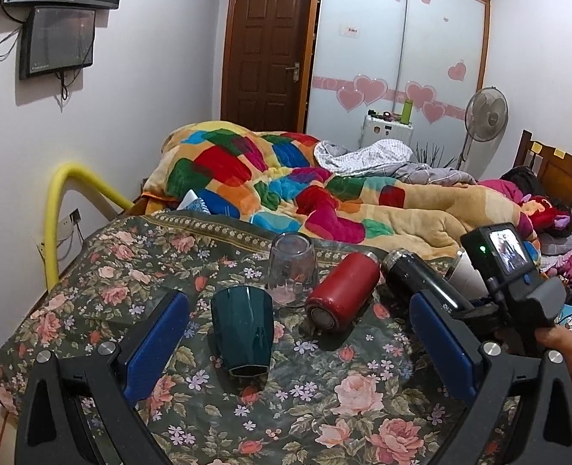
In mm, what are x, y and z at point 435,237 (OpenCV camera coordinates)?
(401, 17, 629)

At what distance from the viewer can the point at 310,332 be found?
1.029 feet

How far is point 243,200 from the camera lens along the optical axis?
673 millimetres

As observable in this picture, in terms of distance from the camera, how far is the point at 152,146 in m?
1.637

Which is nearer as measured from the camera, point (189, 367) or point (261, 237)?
point (189, 367)

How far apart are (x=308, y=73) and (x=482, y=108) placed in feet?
4.355

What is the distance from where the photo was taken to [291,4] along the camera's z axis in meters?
1.891

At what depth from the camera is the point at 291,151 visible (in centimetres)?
100.1

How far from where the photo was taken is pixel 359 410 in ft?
0.746

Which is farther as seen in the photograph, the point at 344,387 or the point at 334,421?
the point at 344,387

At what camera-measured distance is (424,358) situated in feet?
0.895

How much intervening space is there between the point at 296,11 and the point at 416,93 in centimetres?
144.5

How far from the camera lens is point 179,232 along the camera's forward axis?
1.935ft

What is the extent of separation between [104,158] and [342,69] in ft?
5.875

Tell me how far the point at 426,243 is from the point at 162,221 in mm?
692

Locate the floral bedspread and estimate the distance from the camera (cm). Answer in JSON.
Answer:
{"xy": [321, 413], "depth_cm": 22.7}

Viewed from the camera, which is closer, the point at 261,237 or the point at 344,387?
the point at 344,387

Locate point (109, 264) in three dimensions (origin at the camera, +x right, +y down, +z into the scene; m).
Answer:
(-0.335, 0.064, 0.417)

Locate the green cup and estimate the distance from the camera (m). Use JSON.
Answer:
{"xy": [242, 331], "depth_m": 0.248}
